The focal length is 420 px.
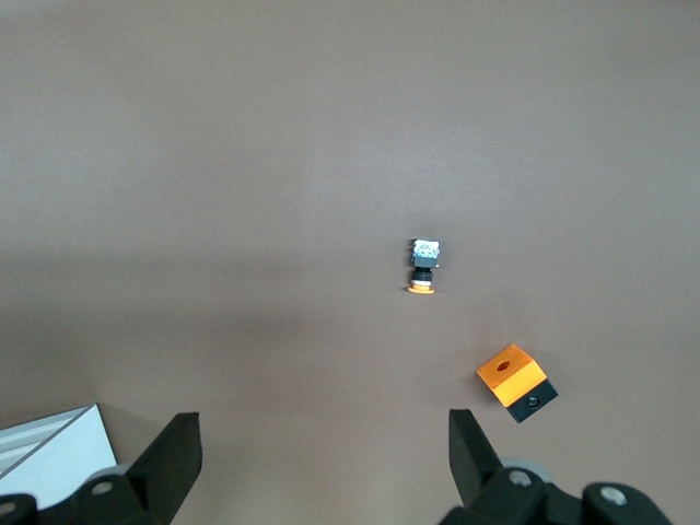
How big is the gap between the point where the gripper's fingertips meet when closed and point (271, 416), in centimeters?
53.7

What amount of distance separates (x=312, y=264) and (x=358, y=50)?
1.015ft

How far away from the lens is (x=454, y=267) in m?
0.632

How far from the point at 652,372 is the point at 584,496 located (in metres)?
0.704

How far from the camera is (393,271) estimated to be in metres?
0.632

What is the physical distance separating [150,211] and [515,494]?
2.062 feet

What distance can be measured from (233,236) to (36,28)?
1.278 feet

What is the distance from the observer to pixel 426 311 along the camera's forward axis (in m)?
0.640

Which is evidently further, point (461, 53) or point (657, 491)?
point (657, 491)

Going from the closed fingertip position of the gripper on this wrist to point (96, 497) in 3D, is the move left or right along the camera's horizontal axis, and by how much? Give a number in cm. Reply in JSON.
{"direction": "left", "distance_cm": 5.0}

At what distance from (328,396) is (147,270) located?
0.333 meters

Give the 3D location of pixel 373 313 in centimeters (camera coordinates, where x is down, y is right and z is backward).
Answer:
(7.4, 3.1, -64.0)

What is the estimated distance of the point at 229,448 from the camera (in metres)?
0.663

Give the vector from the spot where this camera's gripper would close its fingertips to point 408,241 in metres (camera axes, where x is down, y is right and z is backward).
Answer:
(-0.094, 0.093, -0.463)

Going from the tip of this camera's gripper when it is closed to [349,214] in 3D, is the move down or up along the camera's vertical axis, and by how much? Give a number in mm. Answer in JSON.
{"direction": "up", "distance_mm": 132}

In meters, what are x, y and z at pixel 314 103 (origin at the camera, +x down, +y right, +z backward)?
(-0.228, -0.054, -0.599)

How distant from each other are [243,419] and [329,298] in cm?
23.6

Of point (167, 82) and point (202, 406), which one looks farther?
point (202, 406)

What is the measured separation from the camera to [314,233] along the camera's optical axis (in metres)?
0.623

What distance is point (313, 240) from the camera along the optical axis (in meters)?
0.624

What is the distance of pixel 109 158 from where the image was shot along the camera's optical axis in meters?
0.604

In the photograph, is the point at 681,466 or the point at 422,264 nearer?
the point at 422,264

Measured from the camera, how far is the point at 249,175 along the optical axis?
61.1 centimetres

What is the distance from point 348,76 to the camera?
0.596 m

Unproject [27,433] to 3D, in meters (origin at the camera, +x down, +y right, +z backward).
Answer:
(0.247, -0.474, -0.612)
